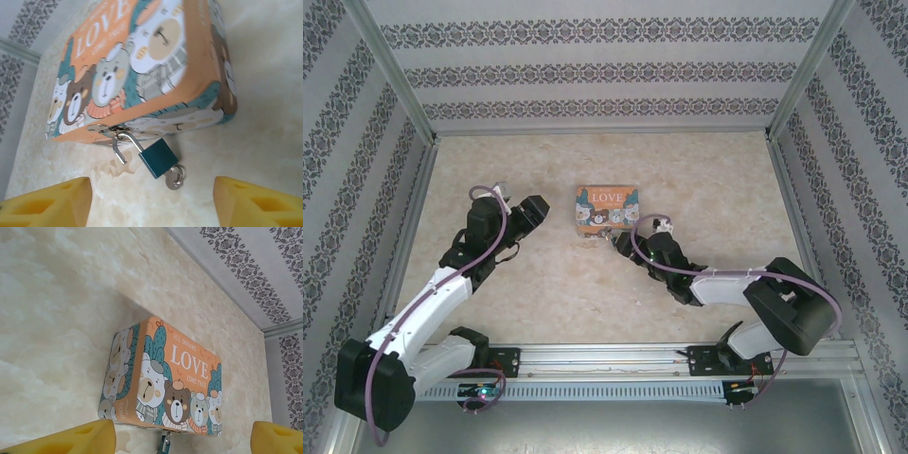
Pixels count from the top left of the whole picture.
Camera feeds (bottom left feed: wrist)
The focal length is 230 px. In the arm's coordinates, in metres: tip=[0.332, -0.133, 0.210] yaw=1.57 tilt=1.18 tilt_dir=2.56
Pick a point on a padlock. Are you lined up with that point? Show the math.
Padlock: at (164, 446)
Going straight down, the gripper lands at: (8, 440)
Error right in the image ≈ 0.188 m
Error up in the image ≈ -0.001 m
Image right, in the arm's axes = (cos(yaw), sin(yaw)) = (cos(1.57), sin(1.57)) = (0.001, 1.000)
Image up, in the arm's axes = (-sin(yaw), cos(yaw)) = (-1.000, 0.001)
Move = error right * image right + error up * image up = 0.188 * (0.001, 1.000) + (-0.001) * (-1.000, 0.001) = (0.001, 0.188) m
Target = tip + move = (0.332, -0.133) + (0.001, 0.188) = (0.333, 0.055) m
Distance to move = sqrt(0.001^2 + 0.188^2) = 0.188 m
Lined up (within 0.02 m)? 0.188 >= 0.02, so no
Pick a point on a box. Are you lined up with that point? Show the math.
Box: at (168, 381)
Going straight down, the gripper lands at: (8, 440)
Error right in the image ≈ 0.124 m
Error up in the image ≈ 0.071 m
Image right, in the arm's axes = (cos(yaw), sin(yaw)) = (cos(1.57), sin(1.57)) = (0.001, 1.000)
Image up, in the arm's axes = (-sin(yaw), cos(yaw)) = (-1.000, 0.001)
Move = error right * image right + error up * image up = 0.124 * (0.001, 1.000) + 0.071 * (-1.000, 0.001) = (-0.071, 0.124) m
Target = tip + move = (0.332, -0.133) + (-0.071, 0.124) = (0.261, -0.009) m
Distance to move = sqrt((-0.071)^2 + 0.124^2) = 0.143 m
Lined up (within 0.02 m)? 0.143 >= 0.02, so no
